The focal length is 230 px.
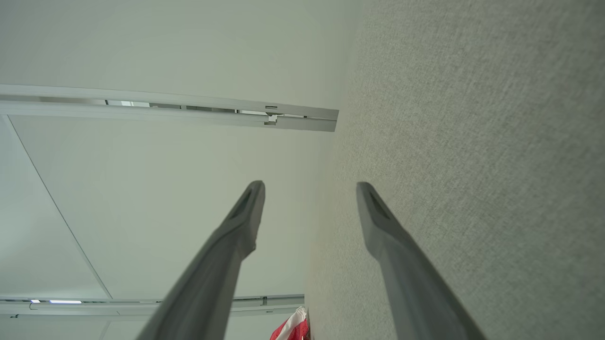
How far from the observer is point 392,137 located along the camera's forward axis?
0.223 m

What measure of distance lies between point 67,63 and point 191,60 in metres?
0.257

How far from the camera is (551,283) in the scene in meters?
0.099

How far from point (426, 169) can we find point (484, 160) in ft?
0.154

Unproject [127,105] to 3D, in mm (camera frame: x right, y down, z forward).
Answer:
(-389, -140, 508)

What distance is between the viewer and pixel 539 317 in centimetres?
10.3

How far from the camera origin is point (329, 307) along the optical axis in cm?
41.9

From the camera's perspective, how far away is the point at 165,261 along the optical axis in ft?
2.487

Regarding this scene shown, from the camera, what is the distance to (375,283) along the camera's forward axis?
24.8 cm

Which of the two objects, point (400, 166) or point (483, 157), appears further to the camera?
point (400, 166)

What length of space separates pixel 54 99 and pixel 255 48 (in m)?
0.464

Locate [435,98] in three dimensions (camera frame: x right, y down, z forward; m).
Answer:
(0.098, -0.051, 0.171)

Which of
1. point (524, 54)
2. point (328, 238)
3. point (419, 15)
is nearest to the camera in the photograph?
point (524, 54)

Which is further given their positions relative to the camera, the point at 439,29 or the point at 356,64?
the point at 356,64

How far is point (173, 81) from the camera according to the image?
1.644 feet

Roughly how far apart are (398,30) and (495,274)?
0.218 m

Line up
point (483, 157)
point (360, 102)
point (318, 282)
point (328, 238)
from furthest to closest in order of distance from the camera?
point (318, 282)
point (328, 238)
point (360, 102)
point (483, 157)

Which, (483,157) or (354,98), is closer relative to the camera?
(483,157)

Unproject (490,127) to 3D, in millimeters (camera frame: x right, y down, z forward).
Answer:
(106, -23, 128)

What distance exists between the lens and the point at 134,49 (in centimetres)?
46.1

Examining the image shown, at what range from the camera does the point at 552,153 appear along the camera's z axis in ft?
0.326

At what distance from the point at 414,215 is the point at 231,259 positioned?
16.3 cm

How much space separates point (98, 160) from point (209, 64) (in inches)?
15.00
